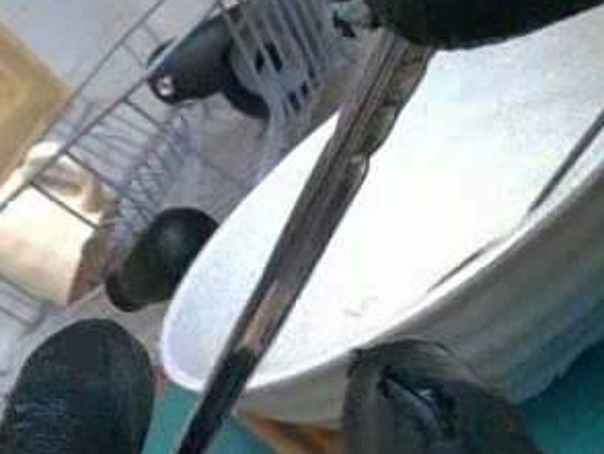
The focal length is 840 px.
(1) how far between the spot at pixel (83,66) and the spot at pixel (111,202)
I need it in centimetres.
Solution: ~30.3 centimetres
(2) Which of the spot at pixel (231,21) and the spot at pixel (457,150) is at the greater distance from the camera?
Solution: The spot at pixel (231,21) is the more distant one.
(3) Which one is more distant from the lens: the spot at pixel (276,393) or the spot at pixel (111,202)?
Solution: That would be the spot at pixel (111,202).
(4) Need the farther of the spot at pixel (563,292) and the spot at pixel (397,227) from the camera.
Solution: It's the spot at pixel (397,227).
